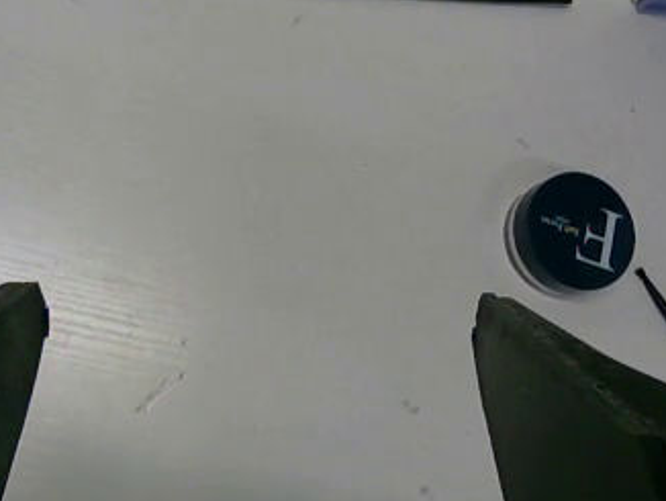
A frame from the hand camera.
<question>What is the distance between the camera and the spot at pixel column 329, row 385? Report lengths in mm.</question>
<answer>400 mm.</answer>
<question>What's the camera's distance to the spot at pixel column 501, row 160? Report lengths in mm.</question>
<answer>448 mm.</answer>
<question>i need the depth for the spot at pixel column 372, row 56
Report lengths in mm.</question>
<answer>438 mm.</answer>
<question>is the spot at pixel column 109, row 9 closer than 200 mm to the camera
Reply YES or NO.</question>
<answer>NO.</answer>
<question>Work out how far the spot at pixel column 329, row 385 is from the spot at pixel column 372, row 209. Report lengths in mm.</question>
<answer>93 mm.</answer>
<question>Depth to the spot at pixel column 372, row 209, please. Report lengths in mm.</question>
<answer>422 mm.</answer>
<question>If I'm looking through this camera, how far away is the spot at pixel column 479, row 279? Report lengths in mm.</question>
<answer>431 mm.</answer>
